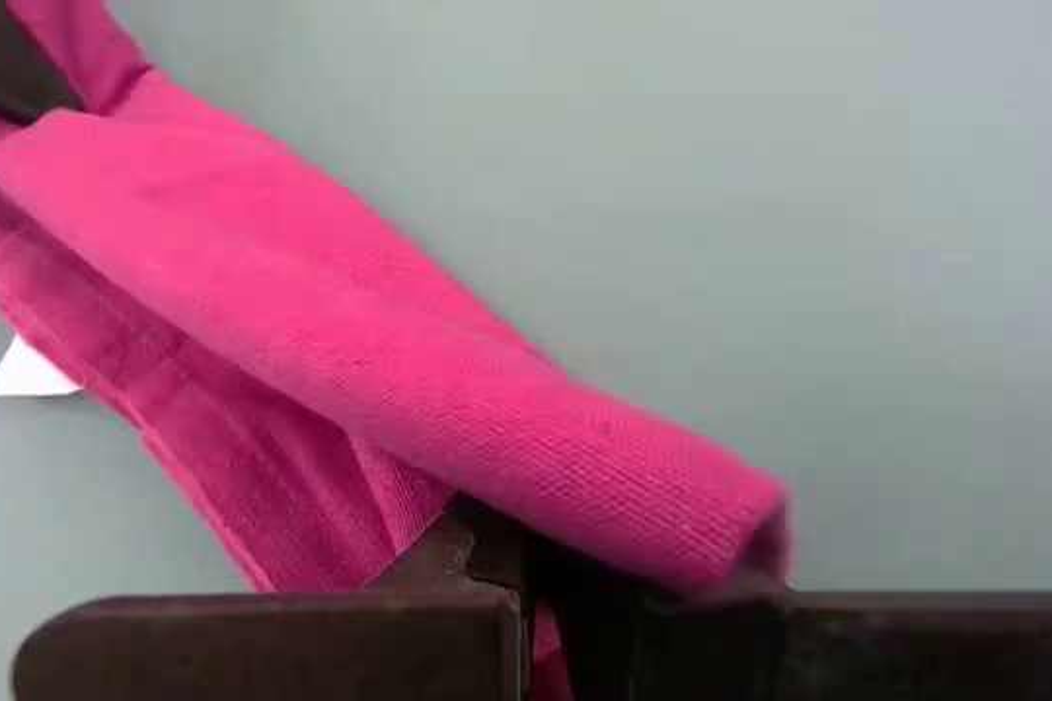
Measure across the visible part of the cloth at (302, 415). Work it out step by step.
Physical size ≈ 7.0 cm
Edge pixels: (219, 533), (418, 252)
Size in pixels = √((418 − 219)² + (533 − 252)²) = 344 px
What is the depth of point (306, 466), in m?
0.13
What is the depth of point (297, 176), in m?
0.14
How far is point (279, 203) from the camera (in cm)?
13.8
